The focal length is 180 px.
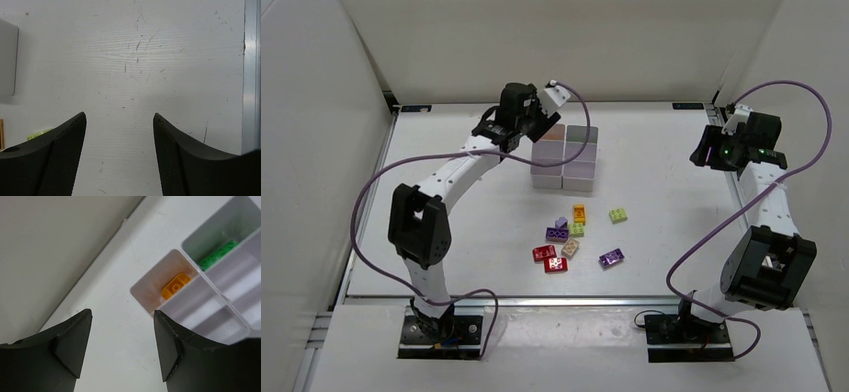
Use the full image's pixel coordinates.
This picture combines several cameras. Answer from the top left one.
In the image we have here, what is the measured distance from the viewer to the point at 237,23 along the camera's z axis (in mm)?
284

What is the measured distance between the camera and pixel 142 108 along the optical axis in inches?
12.52

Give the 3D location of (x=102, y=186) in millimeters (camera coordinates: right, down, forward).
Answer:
(-52, 164, 339)

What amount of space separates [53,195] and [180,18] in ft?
0.99

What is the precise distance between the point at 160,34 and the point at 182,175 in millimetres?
274

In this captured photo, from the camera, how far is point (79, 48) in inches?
13.27

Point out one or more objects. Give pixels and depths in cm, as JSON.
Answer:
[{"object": "aluminium rail", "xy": [258, 65], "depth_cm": 28.1}]

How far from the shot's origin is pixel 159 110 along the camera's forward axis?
1.026ft

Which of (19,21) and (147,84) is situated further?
(19,21)

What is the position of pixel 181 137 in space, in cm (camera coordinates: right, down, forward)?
(2.6, 2.0, 9.5)

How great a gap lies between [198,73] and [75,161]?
0.802 ft

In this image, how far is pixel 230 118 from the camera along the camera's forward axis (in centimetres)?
29.1

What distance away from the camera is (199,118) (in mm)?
300

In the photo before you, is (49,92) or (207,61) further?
(49,92)

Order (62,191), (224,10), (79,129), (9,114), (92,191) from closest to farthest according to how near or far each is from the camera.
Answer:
(62,191), (79,129), (224,10), (92,191), (9,114)

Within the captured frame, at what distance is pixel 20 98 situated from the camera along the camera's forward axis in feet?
1.20

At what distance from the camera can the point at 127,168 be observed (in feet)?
1.07

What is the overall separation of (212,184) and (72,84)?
1.058 feet
